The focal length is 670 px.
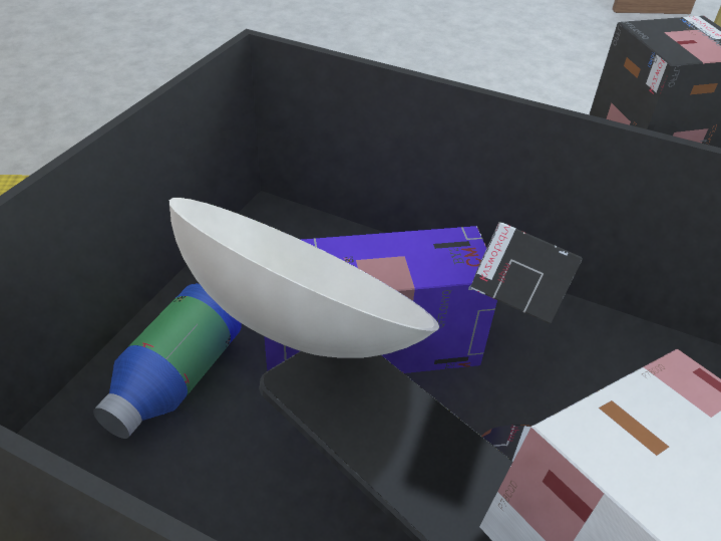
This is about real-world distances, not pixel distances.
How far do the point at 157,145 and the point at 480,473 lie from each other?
337 mm

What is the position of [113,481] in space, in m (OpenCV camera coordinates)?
(-0.167, 0.142, 0.451)

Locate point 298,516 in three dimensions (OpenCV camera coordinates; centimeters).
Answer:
(-4.1, 16.1, 43.9)

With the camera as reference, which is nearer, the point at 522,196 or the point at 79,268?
the point at 79,268

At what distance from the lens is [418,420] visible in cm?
38.5

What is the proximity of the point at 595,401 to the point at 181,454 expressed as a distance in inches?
11.32

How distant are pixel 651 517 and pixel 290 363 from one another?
211mm

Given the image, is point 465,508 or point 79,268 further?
point 79,268

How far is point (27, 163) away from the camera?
82.01 inches

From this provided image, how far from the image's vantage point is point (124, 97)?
239.5 cm

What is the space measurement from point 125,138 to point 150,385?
176mm

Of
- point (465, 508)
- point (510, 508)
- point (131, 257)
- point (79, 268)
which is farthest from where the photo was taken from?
point (131, 257)

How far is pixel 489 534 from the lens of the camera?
328 mm

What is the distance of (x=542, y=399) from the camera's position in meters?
0.515

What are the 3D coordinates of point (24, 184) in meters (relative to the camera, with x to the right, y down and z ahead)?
(-0.208, -0.053, 0.412)

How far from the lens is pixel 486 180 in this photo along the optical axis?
0.565 m

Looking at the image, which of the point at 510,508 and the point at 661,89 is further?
the point at 661,89

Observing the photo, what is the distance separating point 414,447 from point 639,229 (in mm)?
279

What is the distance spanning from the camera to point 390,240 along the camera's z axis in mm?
499

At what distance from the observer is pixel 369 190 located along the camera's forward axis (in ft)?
2.060

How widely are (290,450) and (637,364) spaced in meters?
0.286

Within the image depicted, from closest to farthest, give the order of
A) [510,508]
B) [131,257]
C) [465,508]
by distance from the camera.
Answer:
[510,508], [465,508], [131,257]

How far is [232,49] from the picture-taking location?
1.847 feet
